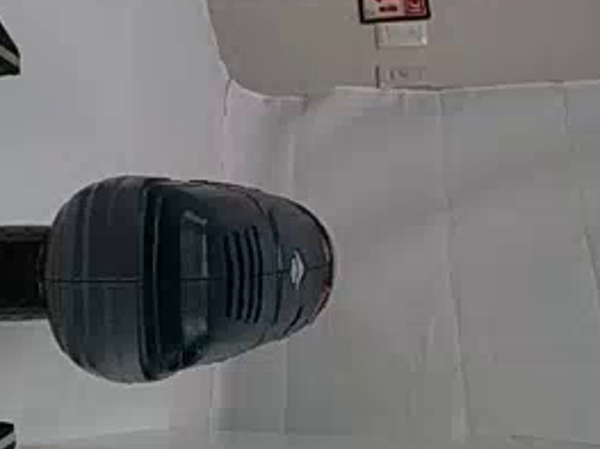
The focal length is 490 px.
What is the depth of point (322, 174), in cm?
93.2
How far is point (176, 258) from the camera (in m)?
0.09
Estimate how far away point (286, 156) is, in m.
0.95
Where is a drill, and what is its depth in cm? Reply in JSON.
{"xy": [190, 279], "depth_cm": 9.3}
